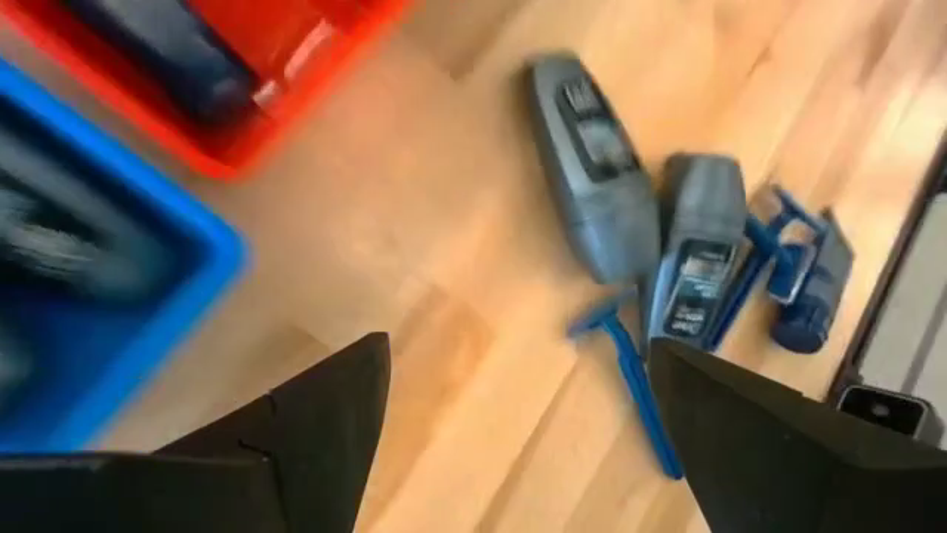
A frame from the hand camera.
How much do the fingers need to go left or right to get in line with the blue basket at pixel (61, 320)?
Left: 14.4 cm.
Does the TCP fall short of the blue basket after 5.9 cm along its heading?
No.
